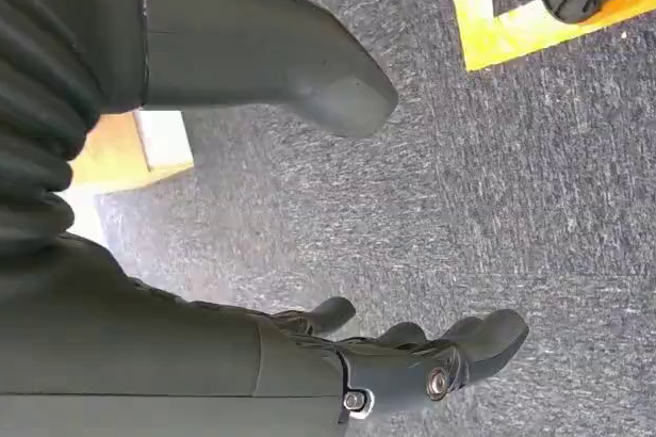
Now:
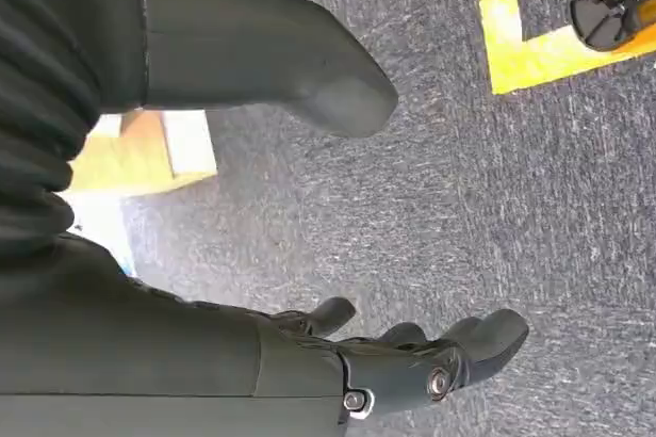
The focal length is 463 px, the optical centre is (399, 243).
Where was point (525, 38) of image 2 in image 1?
[496, 14]
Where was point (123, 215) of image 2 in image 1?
[99, 213]
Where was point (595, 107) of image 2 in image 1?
[567, 79]
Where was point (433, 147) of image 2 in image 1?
[410, 127]
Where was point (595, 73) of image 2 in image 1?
[565, 45]
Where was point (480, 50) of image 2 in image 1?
[453, 27]
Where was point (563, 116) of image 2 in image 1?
[536, 90]
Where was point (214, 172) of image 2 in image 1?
[191, 164]
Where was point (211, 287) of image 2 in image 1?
[193, 281]
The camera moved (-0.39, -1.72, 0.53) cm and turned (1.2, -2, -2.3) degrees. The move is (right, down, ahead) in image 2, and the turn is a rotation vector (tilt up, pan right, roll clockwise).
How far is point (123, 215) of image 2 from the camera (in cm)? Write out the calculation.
In image 1: (99, 213)
Lens distortion: small
Without the rotation = (99, 213) rotated by (-1.2, 2, 2.3) degrees = (123, 212)
Disparity in y = 212 - 215 = -3 px, too small to triangulate
Depth ≈ 243.4 cm
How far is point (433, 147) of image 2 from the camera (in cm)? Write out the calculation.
In image 1: (410, 127)
Lens distortion: small
Without the rotation = (410, 127) rotated by (-1.2, 2, 2.3) degrees = (431, 138)
Disparity in y = 138 - 147 = -9 px, too small to triangulate
Depth ≈ 79.4 cm
